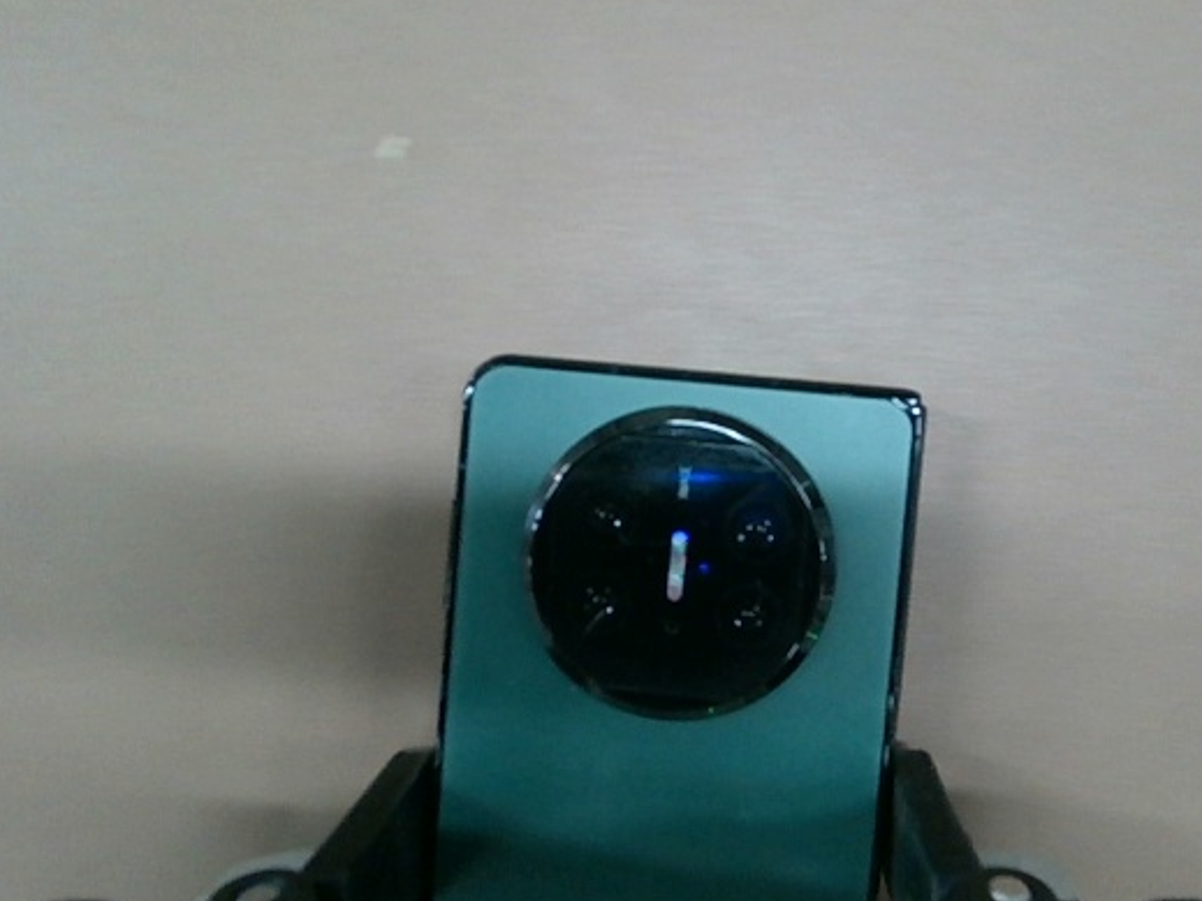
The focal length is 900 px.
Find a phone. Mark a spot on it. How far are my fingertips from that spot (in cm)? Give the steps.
Where the fingertips would meet: at (659, 784), depth ≈ 16.4 cm
Phone: at (675, 642), depth ≈ 13.1 cm
Ahead = object depth - fingertip depth = 13.1 - 16.4 = -3.3 cm
Right of the fingertips ≈ 0.4 cm
Down from the fingertips ≈ -3.4 cm
Straight-line distance = √(ahead² + right² + down²) = √((-3.3)² + 0.4² + (-3.4)²) = 4.8 cm
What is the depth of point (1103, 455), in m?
0.152
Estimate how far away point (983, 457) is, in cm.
15.1
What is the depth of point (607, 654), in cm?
13.1
